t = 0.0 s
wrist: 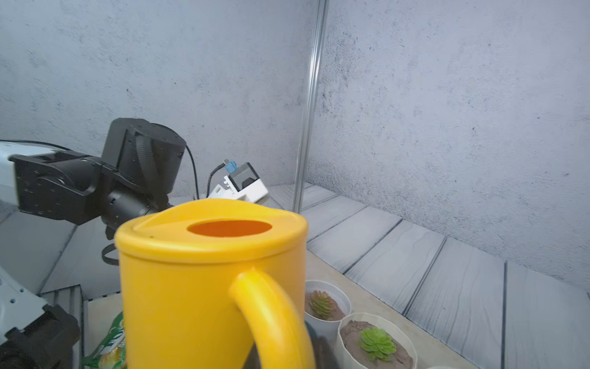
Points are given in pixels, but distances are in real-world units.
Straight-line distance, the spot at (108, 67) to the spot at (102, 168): 0.42 m.
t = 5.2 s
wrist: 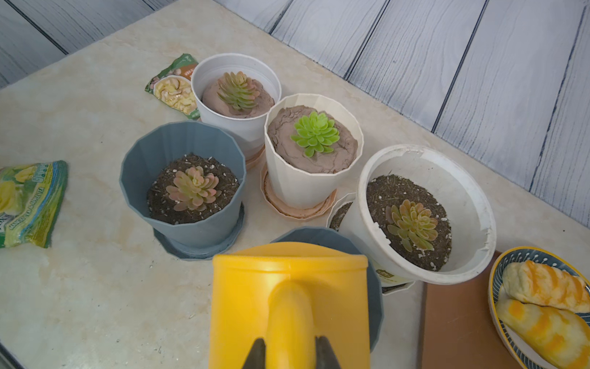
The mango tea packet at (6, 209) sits 0.33 m from the camera.
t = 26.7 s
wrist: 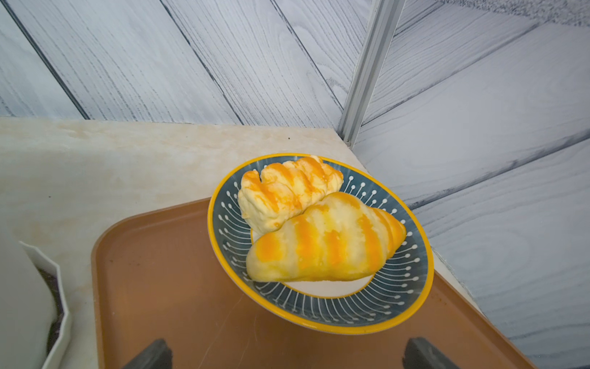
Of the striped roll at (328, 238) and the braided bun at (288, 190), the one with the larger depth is the braided bun.
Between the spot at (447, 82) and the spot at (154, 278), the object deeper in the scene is the spot at (447, 82).
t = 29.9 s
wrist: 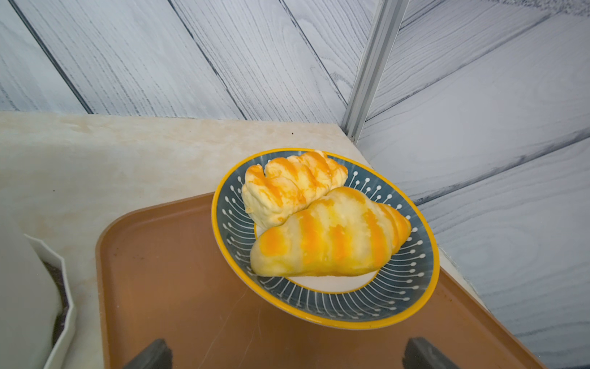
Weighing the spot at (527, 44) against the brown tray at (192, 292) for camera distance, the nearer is the brown tray at (192, 292).
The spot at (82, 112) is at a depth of 0.35 m.
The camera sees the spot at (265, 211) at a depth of 0.20 m.
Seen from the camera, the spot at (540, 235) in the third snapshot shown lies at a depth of 0.25 m.
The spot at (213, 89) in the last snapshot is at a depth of 0.39 m.
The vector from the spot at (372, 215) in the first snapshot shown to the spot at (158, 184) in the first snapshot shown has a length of 0.66 m.
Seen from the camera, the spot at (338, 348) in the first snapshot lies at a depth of 0.40 m.
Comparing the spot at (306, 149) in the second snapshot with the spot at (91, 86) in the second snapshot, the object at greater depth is the spot at (91, 86) in the second snapshot.
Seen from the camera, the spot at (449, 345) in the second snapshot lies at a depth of 0.34 m.
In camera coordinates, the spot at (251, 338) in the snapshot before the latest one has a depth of 0.16 m.
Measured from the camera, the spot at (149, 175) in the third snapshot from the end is 0.31 m away.
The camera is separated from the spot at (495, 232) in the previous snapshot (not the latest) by 0.29 m.
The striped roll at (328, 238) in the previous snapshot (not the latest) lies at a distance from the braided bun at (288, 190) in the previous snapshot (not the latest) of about 0.06 m.
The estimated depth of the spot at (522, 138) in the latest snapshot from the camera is 0.28 m.
